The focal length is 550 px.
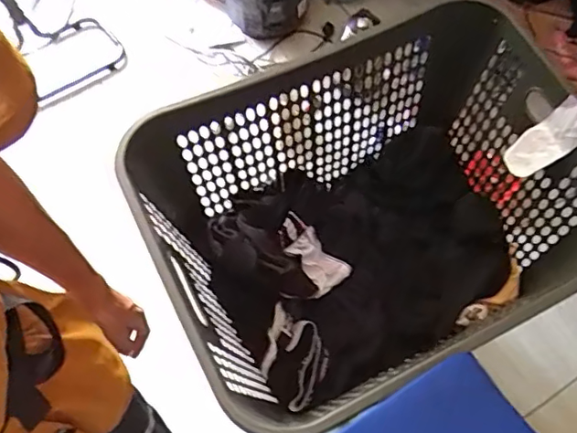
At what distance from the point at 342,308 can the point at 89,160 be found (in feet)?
3.898

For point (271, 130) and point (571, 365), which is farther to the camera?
point (571, 365)

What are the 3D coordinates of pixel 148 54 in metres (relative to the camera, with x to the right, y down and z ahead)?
(-0.432, -0.502, 1.814)

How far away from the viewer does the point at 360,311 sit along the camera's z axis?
2.811 feet

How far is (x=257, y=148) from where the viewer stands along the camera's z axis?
2.725ft

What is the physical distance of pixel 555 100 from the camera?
2.444 feet

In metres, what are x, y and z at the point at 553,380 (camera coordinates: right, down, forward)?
(0.642, 0.396, 1.259)

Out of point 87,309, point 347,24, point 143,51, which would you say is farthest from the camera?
point 143,51

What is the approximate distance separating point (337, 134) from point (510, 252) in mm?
344

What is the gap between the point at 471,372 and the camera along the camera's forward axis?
1.771ft

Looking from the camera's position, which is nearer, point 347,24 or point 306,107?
point 306,107

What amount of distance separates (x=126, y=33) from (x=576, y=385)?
5.464 ft

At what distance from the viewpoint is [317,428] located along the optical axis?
0.533 m

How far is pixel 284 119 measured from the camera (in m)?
0.813

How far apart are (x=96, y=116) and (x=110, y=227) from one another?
351 millimetres

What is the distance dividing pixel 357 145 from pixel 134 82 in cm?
108.8

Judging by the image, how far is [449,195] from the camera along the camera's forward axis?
0.912 m

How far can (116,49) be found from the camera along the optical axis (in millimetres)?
1832

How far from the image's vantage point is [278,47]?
5.935ft

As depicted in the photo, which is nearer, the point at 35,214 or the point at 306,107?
the point at 35,214

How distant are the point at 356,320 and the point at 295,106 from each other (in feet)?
1.112

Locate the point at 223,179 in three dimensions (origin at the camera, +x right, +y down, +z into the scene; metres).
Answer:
(-0.096, -0.054, 0.847)

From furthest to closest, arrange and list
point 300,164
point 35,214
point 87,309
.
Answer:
point 300,164 → point 87,309 → point 35,214
